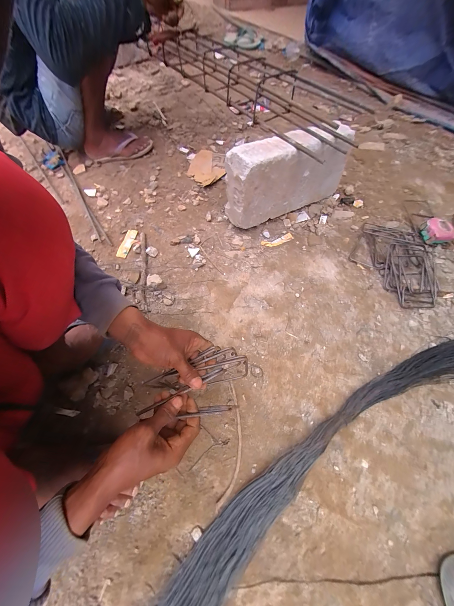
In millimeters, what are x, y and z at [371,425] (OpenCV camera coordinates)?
(291, 245, 419)

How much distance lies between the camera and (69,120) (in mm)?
765

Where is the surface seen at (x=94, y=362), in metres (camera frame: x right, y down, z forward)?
(-0.311, 0.139, 0.490)

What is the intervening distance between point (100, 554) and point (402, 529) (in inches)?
19.95

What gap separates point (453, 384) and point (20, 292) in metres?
0.752

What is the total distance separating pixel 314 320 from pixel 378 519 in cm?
37.4

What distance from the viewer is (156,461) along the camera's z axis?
0.253 meters

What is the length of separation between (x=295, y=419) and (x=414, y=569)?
0.261m

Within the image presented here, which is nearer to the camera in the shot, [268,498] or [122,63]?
[268,498]

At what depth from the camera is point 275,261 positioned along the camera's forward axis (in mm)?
634

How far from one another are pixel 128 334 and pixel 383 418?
1.692 feet

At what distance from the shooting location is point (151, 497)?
14.90 inches

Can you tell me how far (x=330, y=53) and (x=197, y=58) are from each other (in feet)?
3.789

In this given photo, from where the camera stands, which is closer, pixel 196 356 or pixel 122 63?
pixel 196 356

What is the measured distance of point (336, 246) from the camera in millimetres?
663

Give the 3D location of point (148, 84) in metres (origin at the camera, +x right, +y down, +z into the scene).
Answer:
(-0.536, -1.490, 1.425)

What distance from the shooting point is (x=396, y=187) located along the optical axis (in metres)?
0.797

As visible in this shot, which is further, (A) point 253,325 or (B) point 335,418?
(A) point 253,325

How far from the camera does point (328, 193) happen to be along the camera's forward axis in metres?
0.756

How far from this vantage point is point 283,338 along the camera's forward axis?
519 mm

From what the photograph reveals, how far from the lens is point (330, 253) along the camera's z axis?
0.647 meters
